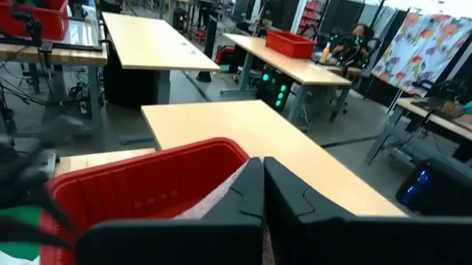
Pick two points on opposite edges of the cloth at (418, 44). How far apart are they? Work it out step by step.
Real span ≈ 77.4 cm
Endpoints: (398, 32), (447, 62)
Apparent span = √((447 − 398)² + (62 − 32)²) = 57 px
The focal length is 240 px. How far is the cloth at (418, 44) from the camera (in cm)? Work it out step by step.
Distance from the camera = focal length × real span / apparent span = 240 × 77.4 / 57 = 325.9 cm
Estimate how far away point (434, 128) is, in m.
2.223
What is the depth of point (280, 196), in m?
0.072
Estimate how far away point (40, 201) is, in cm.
24.3
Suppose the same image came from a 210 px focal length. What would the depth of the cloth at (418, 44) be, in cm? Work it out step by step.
Distance from the camera = focal length × real span / apparent span = 210 × 77.4 / 57 = 285.2 cm
